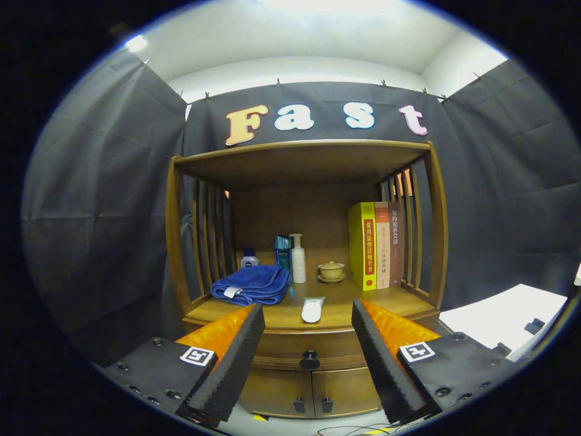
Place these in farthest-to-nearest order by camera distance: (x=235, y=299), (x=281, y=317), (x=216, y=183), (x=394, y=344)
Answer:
(x=216, y=183)
(x=235, y=299)
(x=281, y=317)
(x=394, y=344)

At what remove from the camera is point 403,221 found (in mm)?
538

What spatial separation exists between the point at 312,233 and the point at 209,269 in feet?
1.320

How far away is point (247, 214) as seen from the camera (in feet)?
2.559

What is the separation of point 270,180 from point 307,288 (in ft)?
1.414

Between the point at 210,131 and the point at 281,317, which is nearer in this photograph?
the point at 281,317

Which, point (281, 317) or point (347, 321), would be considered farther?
point (281, 317)

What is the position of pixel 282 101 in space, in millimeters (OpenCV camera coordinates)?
(-77, -924, 1145)

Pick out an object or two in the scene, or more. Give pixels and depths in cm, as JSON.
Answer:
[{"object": "wooden cabinet", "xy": [436, 242], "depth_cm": 34.2}, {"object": "white pump bottle", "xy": [298, 260], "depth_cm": 68.8}, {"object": "bench", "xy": [345, 308], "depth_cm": 41.7}, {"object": "folded blue towel", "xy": [252, 284], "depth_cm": 49.3}, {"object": "saucer", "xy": [331, 281], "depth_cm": 63.5}, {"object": "dark cap", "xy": [248, 252], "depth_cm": 71.9}]

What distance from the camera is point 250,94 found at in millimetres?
1189

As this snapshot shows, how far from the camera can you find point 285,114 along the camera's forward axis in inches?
44.36

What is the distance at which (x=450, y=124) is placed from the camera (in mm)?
966

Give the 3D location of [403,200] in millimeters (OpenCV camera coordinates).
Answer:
(335, -65, 520)

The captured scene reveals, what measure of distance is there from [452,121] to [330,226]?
144.2cm

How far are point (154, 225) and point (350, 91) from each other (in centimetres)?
160.3

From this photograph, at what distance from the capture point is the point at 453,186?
92.9 centimetres

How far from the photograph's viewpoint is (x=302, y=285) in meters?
0.642

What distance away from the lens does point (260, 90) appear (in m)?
1.182
